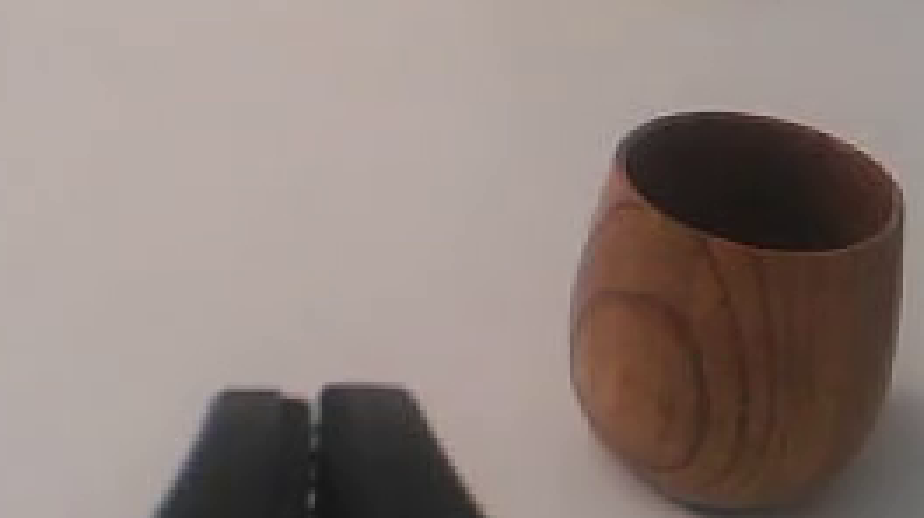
<question>I'd like to know the width of the wooden cup.</question>
<answer>5.9 cm</answer>
<question>Report the depth value at the wooden cup.</question>
<answer>30.4 cm</answer>
